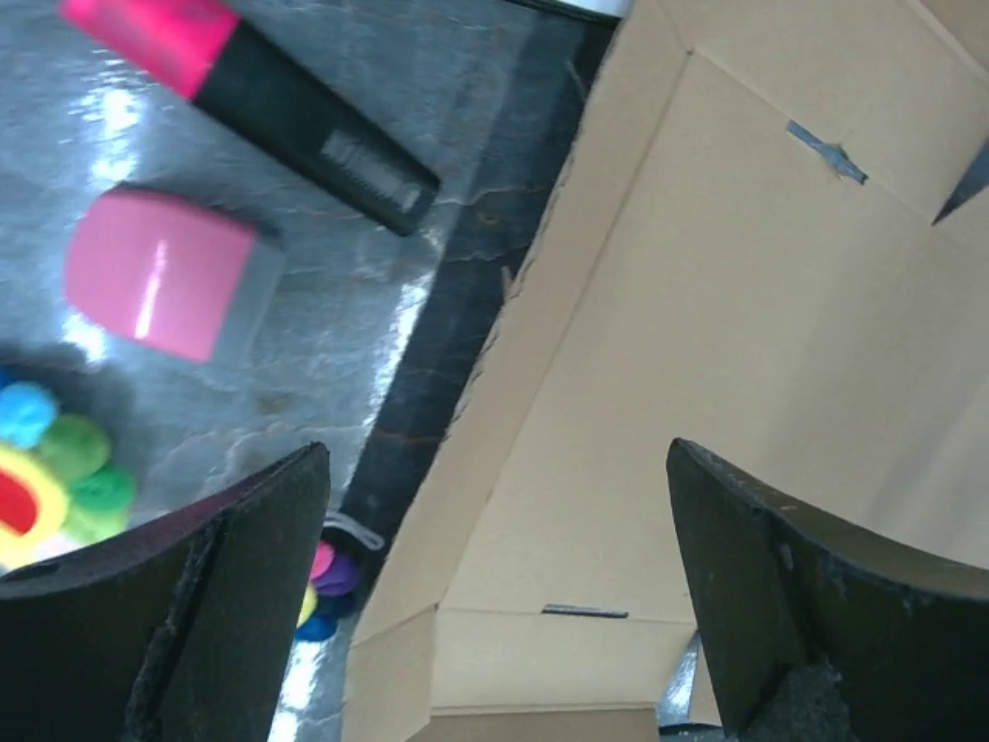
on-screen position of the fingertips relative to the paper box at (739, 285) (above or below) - below
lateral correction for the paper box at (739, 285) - right
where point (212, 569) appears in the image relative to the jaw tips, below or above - below
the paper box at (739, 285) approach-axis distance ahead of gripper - 12.7 cm
